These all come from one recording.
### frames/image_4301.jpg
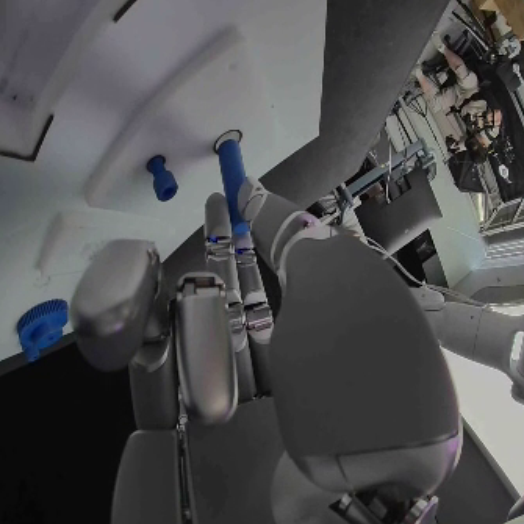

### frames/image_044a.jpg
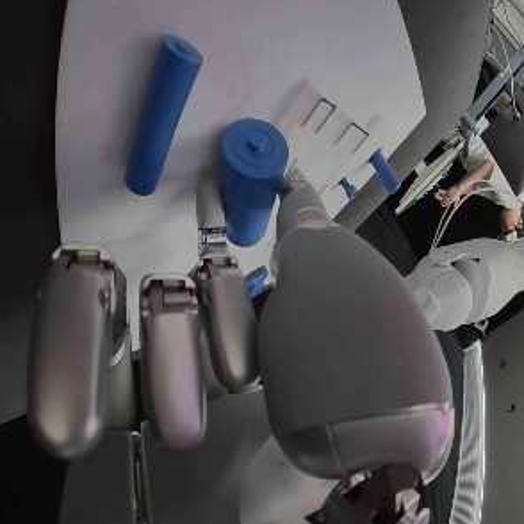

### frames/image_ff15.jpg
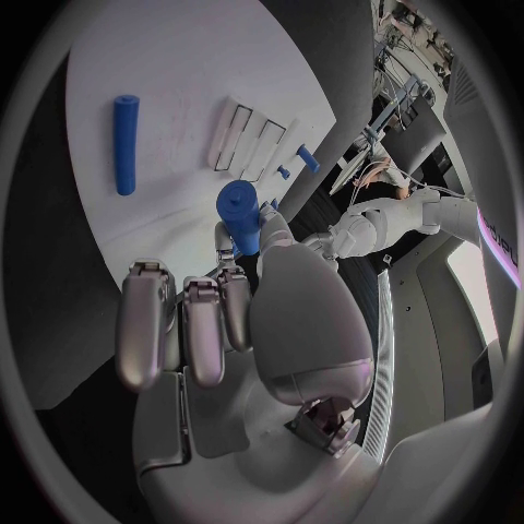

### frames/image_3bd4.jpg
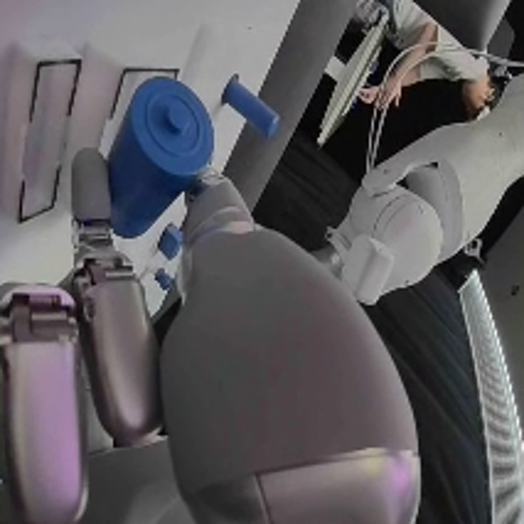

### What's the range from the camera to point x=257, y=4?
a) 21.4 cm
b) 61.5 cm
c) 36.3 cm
a)

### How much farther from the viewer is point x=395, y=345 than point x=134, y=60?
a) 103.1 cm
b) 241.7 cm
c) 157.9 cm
c)

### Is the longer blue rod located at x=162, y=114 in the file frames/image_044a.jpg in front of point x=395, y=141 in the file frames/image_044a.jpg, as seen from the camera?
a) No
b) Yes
b)

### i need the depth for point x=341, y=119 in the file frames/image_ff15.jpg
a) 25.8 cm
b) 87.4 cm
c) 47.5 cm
a)

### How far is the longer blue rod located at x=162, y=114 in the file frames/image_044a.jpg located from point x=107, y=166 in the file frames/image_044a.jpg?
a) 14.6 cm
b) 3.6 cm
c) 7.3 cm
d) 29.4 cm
b)

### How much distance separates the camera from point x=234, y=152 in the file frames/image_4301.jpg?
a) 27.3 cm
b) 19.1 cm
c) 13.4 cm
c)

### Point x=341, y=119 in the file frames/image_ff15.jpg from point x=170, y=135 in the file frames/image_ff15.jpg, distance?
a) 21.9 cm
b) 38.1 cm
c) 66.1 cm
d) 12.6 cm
b)

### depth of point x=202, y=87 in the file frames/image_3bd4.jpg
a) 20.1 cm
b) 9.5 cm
a)

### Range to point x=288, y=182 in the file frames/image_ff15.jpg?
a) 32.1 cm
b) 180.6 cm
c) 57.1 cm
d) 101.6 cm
a)

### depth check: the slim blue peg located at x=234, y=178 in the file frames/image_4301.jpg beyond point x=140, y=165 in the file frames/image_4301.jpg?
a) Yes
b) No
a)

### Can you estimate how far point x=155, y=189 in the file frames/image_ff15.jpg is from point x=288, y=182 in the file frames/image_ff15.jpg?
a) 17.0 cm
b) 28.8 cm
b)

